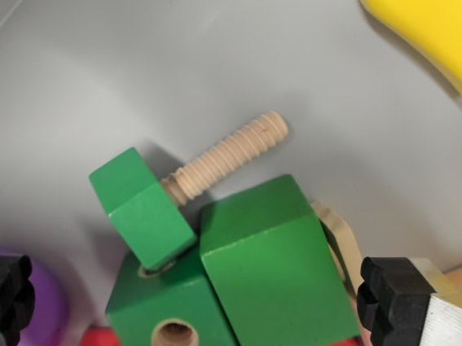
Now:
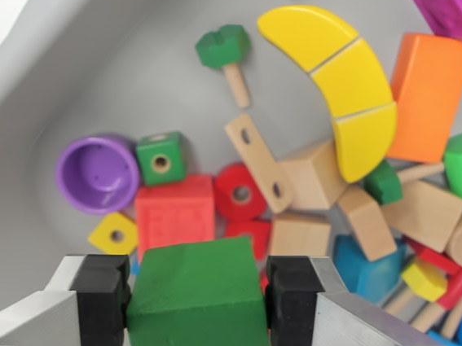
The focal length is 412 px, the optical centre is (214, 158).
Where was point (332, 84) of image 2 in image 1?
out of view
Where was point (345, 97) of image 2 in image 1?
out of view
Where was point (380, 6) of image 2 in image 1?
out of view
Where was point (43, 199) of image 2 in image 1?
out of view
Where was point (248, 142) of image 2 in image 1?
hidden
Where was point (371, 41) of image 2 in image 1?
out of view
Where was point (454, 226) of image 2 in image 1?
out of view
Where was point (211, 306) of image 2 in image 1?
moved
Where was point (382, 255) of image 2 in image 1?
out of view
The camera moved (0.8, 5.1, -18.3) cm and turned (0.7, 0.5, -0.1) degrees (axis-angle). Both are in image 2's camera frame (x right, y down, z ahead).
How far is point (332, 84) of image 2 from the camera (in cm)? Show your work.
Match in image 1: out of view, so can't triangulate
Depth ≈ 29.2 cm
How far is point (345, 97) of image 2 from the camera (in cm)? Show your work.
Match in image 1: out of view, so can't triangulate
Depth ≈ 29.3 cm
